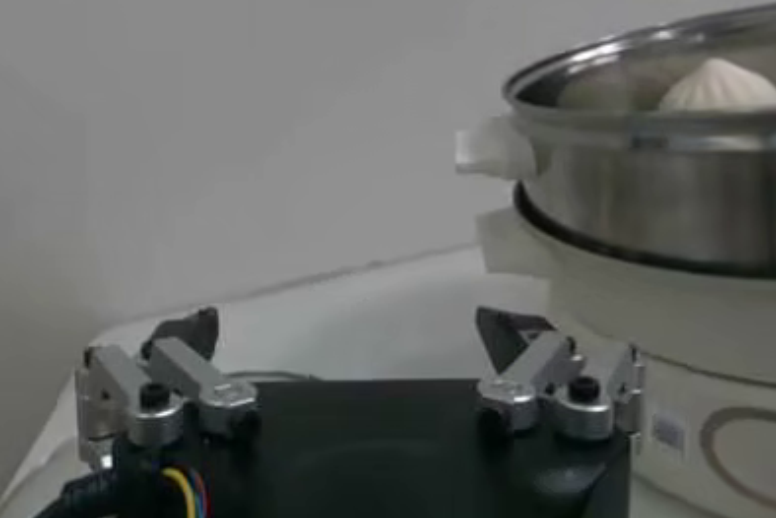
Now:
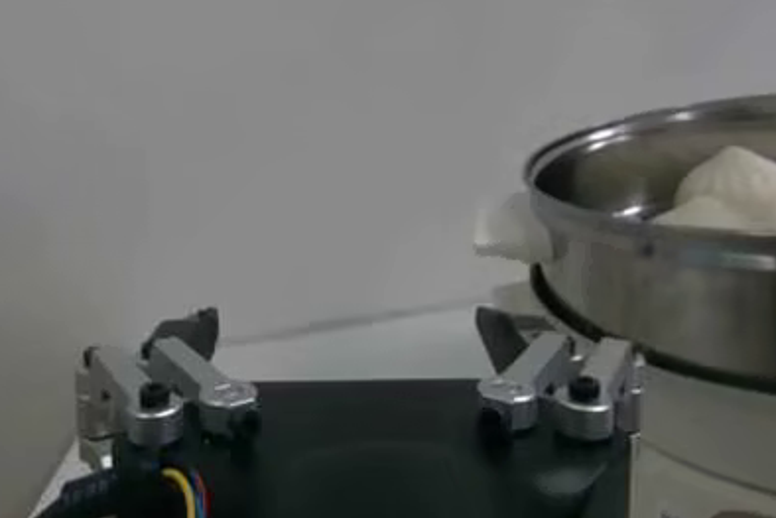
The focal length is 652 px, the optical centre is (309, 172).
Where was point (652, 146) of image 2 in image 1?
[631, 69]
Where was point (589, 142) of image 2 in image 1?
[570, 65]
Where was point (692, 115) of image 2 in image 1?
[674, 33]
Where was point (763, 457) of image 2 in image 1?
[756, 350]
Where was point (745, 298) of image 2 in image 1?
[733, 183]
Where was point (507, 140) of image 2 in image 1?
[483, 81]
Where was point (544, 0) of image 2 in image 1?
out of view
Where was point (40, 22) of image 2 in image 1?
out of view
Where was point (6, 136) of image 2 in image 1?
out of view
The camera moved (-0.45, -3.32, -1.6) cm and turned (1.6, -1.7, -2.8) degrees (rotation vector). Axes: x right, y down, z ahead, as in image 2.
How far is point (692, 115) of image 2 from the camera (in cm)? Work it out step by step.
Same point in image 1: (674, 33)
Lens distortion: small
With the camera's turn undone = (674, 33) rotated by (-1.6, 1.7, 2.8) degrees = (704, 68)
Shift in y = 68 - 115 = -47 px
Pixels from centre = 68 - 172 = -104 px
Depth = (focal length × move down - pixels from centre × move ahead) / shift = (652 × (-3.32) - (-104) × (-1.6)) / (-47) = (-2164.64 - 166.4) / (-47) = -2331.04 / (-47) = 49.6 cm
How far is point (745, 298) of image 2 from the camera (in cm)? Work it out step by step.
Same point in image 1: (733, 183)
Lens distortion: small
With the camera's turn undone = (733, 183) rotated by (-1.6, 1.7, 2.8) degrees = (760, 223)
Shift in y = 223 - 298 = -75 px
Pixels from centre = 223 - 172 = 51 px
Depth = (focal length × move down - pixels from centre × move ahead) / shift = (652 × (-3.32) - 51 × (-1.6)) / (-75) = (-2164.64 - (-81.6)) / (-75) = -2083.04 / (-75) = 27.8 cm
